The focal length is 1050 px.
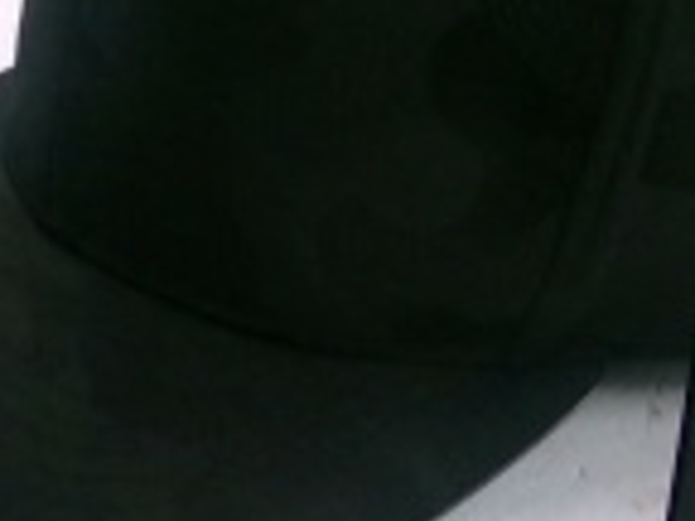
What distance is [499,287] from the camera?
0.687ft

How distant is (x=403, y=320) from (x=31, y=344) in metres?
0.077

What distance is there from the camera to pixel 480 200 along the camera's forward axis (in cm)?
20.4

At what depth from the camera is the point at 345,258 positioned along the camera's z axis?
0.210 metres

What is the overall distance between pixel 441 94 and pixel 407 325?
46 mm

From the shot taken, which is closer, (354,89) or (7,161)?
(354,89)

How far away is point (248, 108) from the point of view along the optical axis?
0.206 m

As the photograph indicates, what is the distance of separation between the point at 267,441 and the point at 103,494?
0.108ft

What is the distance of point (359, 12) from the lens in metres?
0.196

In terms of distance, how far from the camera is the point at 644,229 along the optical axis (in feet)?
0.688

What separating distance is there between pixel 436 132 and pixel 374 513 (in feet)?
0.233

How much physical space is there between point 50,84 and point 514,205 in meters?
0.103

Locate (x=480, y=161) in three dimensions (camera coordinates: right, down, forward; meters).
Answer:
(0.024, -0.018, 0.202)

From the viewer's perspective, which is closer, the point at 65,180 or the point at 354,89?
the point at 354,89

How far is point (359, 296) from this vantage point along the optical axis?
0.213 m

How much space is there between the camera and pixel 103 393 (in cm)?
20.2

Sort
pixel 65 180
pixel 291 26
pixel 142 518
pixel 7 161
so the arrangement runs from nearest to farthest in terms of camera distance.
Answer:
pixel 142 518, pixel 291 26, pixel 65 180, pixel 7 161

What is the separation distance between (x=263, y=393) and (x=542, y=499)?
5.7cm

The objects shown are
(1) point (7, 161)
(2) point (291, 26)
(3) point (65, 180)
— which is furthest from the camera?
(1) point (7, 161)

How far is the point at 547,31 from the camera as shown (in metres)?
0.193

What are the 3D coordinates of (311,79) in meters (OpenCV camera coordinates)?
(-0.007, -0.033, 0.201)

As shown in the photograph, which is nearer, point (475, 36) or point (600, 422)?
point (475, 36)

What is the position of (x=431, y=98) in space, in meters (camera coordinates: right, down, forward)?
(0.015, -0.029, 0.199)
